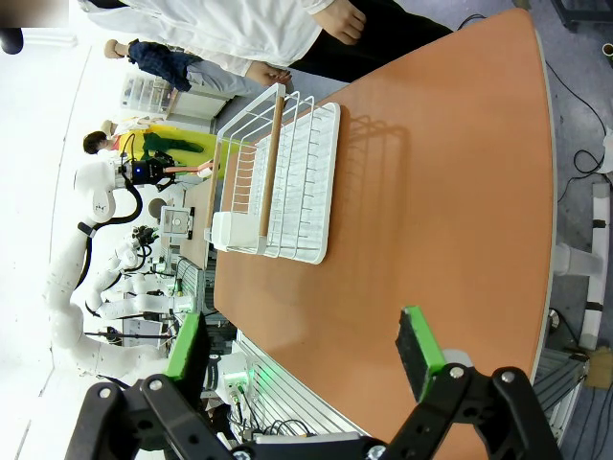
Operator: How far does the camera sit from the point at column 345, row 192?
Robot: about 0.613 metres
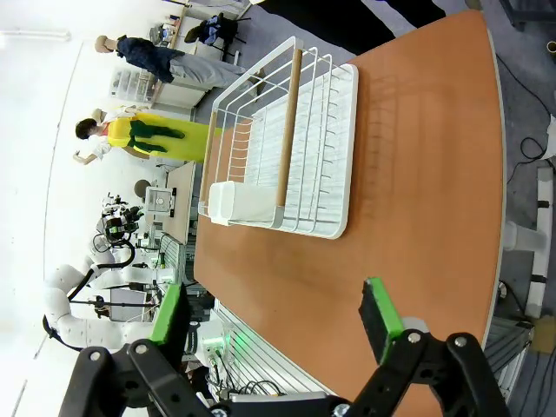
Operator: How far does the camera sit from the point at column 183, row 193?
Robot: about 2.711 metres
